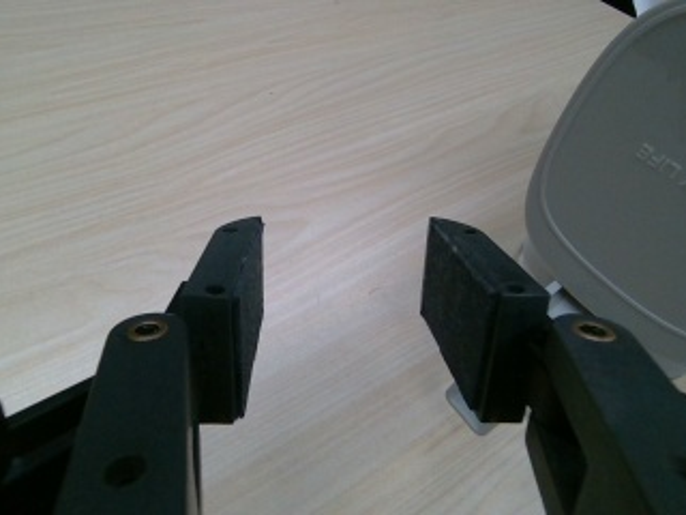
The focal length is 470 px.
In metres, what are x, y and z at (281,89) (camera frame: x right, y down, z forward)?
(-0.048, -0.130, 0.356)

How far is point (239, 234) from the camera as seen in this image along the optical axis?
104mm

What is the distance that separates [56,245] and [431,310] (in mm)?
212

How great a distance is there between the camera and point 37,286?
221mm

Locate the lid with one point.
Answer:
(665,181)

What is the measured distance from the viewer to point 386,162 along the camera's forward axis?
321 mm

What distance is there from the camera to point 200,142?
304mm

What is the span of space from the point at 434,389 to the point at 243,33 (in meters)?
0.339

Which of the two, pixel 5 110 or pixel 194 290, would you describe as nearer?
pixel 194 290

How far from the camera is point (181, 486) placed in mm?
48

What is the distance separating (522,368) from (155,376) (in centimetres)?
6.2

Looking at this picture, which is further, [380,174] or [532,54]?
[532,54]

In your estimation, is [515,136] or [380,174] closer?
[380,174]

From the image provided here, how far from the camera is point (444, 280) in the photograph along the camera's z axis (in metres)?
0.104

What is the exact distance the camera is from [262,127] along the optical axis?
1.062 feet

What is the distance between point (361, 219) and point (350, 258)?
0.103 ft

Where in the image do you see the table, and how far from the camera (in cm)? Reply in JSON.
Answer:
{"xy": [78, 129], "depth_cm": 29.4}

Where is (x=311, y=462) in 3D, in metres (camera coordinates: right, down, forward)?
(-0.013, 0.086, 0.194)

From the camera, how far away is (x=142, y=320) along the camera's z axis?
2.95 inches
